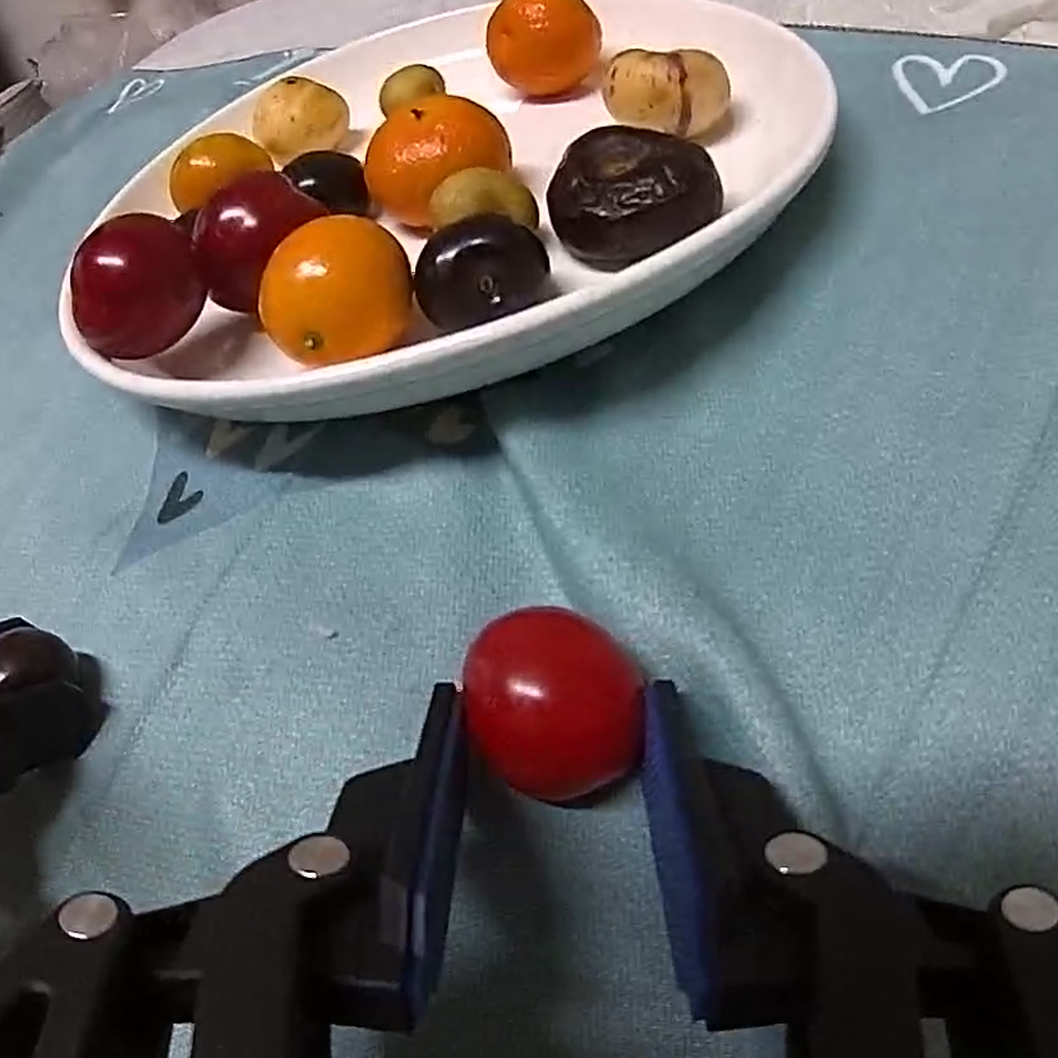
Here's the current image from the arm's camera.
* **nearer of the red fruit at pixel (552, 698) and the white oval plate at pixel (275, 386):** red fruit
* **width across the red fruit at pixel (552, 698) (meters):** 0.026
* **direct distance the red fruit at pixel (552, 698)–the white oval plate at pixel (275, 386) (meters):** 0.087
